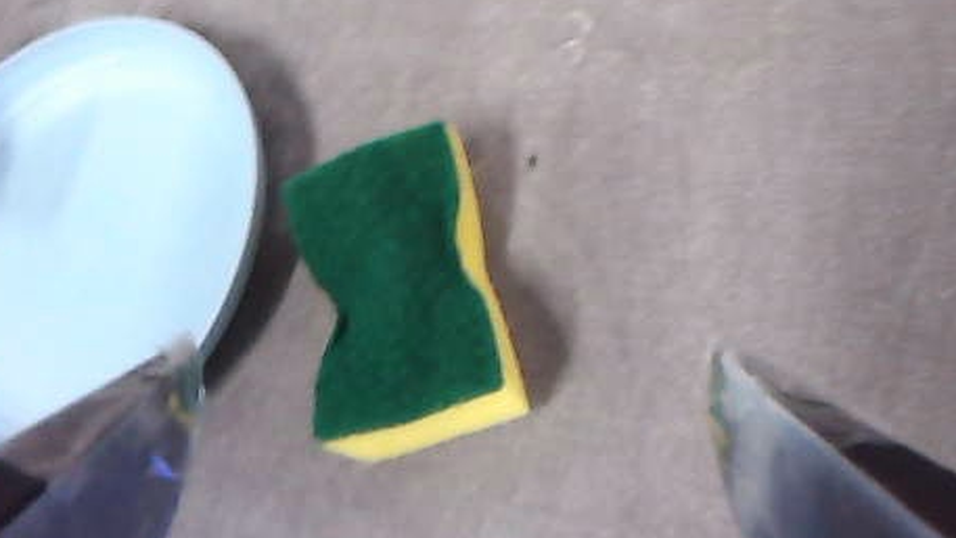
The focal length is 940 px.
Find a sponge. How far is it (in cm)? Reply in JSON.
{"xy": [419, 371], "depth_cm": 29.0}
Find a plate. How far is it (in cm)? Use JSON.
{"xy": [107, 151], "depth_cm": 43.9}
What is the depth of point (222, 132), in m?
0.399
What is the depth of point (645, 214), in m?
0.315
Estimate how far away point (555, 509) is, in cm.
29.2
